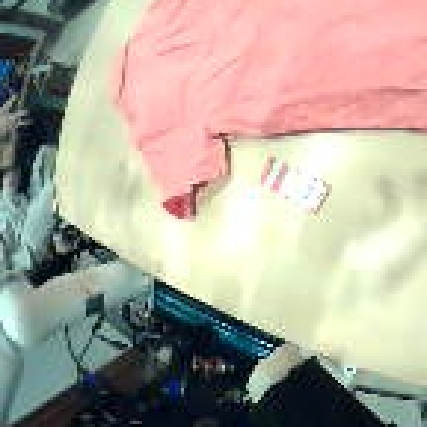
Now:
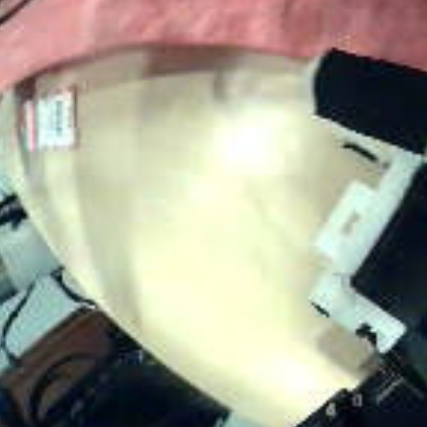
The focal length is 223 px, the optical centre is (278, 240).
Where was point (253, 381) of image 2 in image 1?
[317, 294]
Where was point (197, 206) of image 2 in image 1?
[301, 215]
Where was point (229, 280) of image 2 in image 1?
[311, 238]
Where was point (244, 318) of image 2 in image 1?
[315, 253]
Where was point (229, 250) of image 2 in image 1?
[311, 227]
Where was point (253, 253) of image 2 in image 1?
[319, 226]
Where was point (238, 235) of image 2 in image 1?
[314, 221]
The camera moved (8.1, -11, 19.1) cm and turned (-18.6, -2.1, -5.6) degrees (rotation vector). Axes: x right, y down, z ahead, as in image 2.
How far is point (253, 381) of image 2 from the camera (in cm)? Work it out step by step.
Match in image 1: (317, 294)
Lens distortion: too large to triangulate
Depth ~ 12.8 cm
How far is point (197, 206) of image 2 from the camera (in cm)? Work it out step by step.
Match in image 1: (301, 215)
Lens distortion: small
With the camera's turn undone = (301, 215) rotated by (18.6, 2.1, 5.6) degrees = (318, 139)
Shift in x = 318 - 197 = 121 px
Pixels from centre = 318 - 278 = 40 px
Depth = (focal length * move right - pixels from centre * move ahead) / shift = (223 * 8.1 - 40 * 19.1) / 121 = (1806.3 - 764) / 121 = 1042.3 / 121 = 8.6 cm
